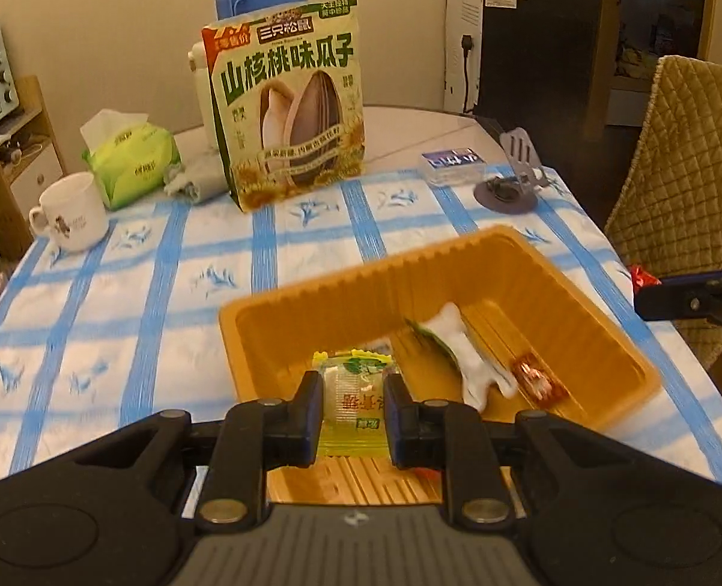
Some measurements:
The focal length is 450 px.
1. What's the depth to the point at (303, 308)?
roughly 35.6 cm
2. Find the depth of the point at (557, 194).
roughly 57.2 cm
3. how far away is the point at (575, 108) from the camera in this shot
roughly 91.6 cm
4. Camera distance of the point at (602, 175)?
roughly 220.3 cm
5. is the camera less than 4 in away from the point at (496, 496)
yes
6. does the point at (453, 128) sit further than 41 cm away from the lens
yes
